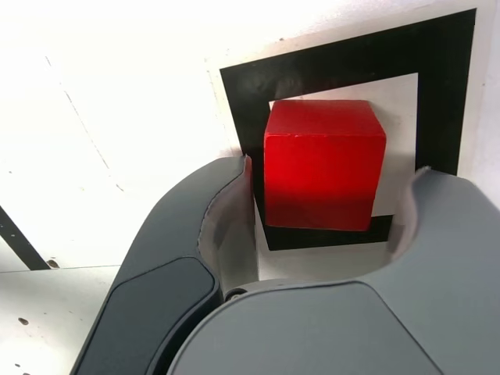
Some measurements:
Prompt: First claim: the red cube at column 325, row 144 is nearer the camera than the thin black strip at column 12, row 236. Second claim: the thin black strip is nearer the camera than the red cube at column 325, row 144. Which is true, the first claim or the second claim?
Response: the first claim

Prompt: Zoomed in at the bottom of this image and scrolling up, which of the red cube at column 325, row 144 or the thin black strip comes into view first?
Response: the thin black strip

Prompt: Adding atmospheric haze in post, where far objects fade toward gray, which of the red cube at column 325, row 144 or the thin black strip would fade more toward gray?
Response: the thin black strip

Prompt: A point one quarter of the way from the red cube at column 325, row 144 toward the thin black strip lies on which side of the red cube at column 325, row 144, right or left?
Response: left

Prompt: To push the thin black strip toward the red cube at column 325, row 144, should I put my hand on the right or left side of the thin black strip, as seen from the camera?
Response: left

